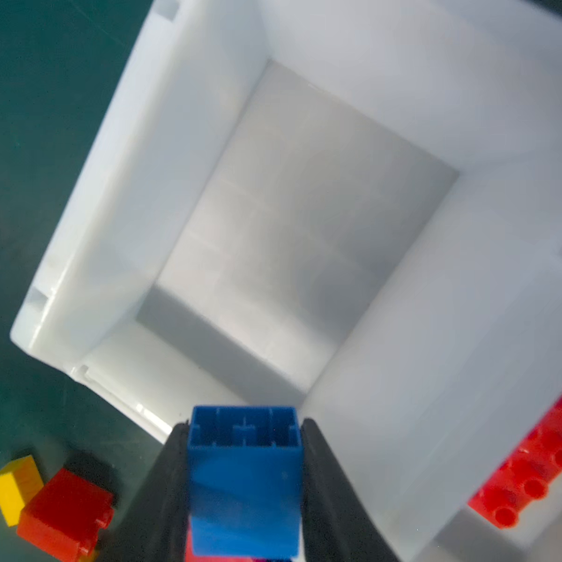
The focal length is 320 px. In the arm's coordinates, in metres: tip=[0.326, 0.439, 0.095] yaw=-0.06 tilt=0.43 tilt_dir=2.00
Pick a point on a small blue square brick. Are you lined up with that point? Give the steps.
Small blue square brick: at (246, 449)
Spot straight below the gripper: (233, 440)
Error right in the picture ≈ 0.007 m
Error up in the picture ≈ 0.008 m, after correcting for the viewing angle (in raw pixels, the point is below the landing spot)
Picture right, in the arm's axes = (cos(yaw), sin(yaw)) = (cos(-0.06), sin(-0.06)) = (0.998, -0.060)
Picture up, in the arm's axes = (-sin(yaw), cos(yaw)) = (0.060, 0.998)
Move = error right × picture right + error up × picture up = 0.007 × (0.998, -0.060) + 0.008 × (0.060, 0.998) = (0.007, 0.008) m
Target = tip + move = (0.326, 0.439) + (0.007, 0.008) = (0.333, 0.447) m
Length of the move = √(0.007² + 0.008²) = 0.011 m
Lined up (within 0.02 m)? 0.011 < 0.02, so yes
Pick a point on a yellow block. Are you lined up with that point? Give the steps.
Yellow block: at (18, 483)
Spot straight below the gripper: (233, 440)
Error right in the picture ≈ -0.151 m
Error up in the picture ≈ -0.086 m
Picture right, in the arm's axes = (cos(yaw), sin(yaw)) = (cos(-0.06), sin(-0.06)) = (0.998, -0.060)
Picture up, in the arm's axes = (-sin(yaw), cos(yaw)) = (0.060, 0.998)
Move = error right × picture right + error up × picture up = -0.151 × (0.998, -0.060) + (-0.086) × (0.060, 0.998) = (-0.156, -0.077) m
Target = tip + move = (0.326, 0.439) + (-0.156, -0.077) = (0.170, 0.362) m
Length of the move = √((-0.156)² + (-0.077)²) = 0.174 m
Lined up (within 0.02 m)? 0.174 ≥ 0.02, so no
